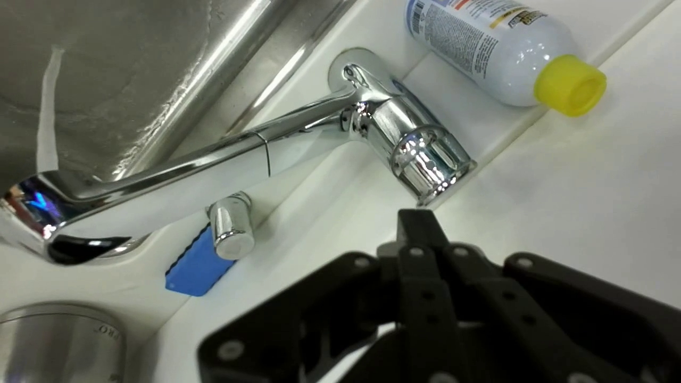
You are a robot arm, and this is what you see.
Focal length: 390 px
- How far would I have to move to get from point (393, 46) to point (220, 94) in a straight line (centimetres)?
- Approximately 21.5 cm
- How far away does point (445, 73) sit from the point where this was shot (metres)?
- Approximately 0.383 m
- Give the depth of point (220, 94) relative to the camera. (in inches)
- Approximately 18.5 in
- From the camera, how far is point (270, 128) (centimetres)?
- Approximately 28.5 cm
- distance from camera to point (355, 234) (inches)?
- Approximately 15.0 in
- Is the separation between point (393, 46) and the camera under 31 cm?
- No
